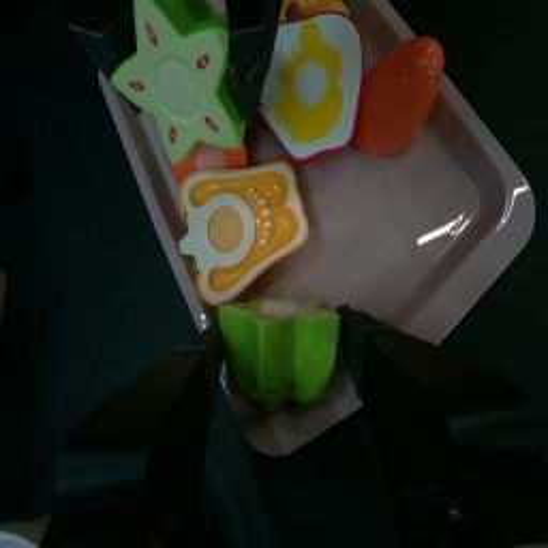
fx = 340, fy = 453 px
(1) Please compute the straight-line distance between point [43, 178] and the tray at [439, 215]. In cm, please. Leave out the unit.
Solution: 23.7
(2) Please compute the straight-line distance between point [210, 251] and point [369, 281]. In cm, please. Leave out the unit.
Solution: 7.5
(3) Please compute the straight-line distance between point [315, 28] and point [362, 251]. In cm, please. Leave out the unit.
Solution: 8.1
(4) Please compute the straight-line distance between point [176, 337] and point [412, 82]. In cm, please. Leave out the unit.
Solution: 14.4
(5) How far does the tray at [439, 215] lie from the point of view of this shot? In cm, please. Leave out the unit.
Solution: 15.9
